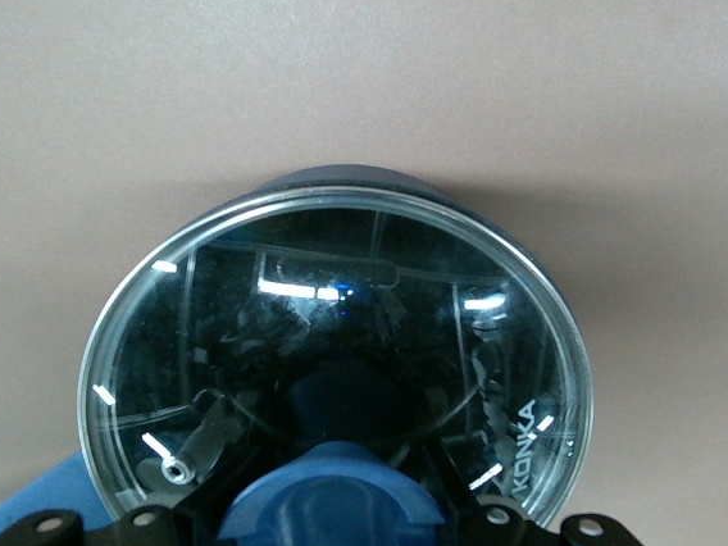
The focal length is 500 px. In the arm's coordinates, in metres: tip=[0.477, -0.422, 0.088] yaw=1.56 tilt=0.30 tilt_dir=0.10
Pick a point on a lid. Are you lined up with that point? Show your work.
Lid: pixel (346, 347)
Going straight down, the gripper lands at: (343, 465)
Error right in the image ≈ 0.001 m
Error up in the image ≈ 0.024 m
Image right, in the arm's axes = (cos(yaw), sin(yaw)) = (cos(1.56), sin(1.56)) = (0.011, 1.000)
Image up, in the arm's axes = (-sin(yaw), cos(yaw)) = (-1.000, 0.011)
Move = error right · image right + error up · image up = 0.001 · (0.011, 1.000) + 0.024 · (-1.000, 0.011) = (-0.024, 0.001) m
Target = tip + move = (0.477, -0.422) + (-0.024, 0.001) = (0.453, -0.421) m
Length of the move = √((-0.024)² + 0.001²) = 0.024 m
Lined up (within 0.02 m)? 0.024 ≥ 0.02, so no
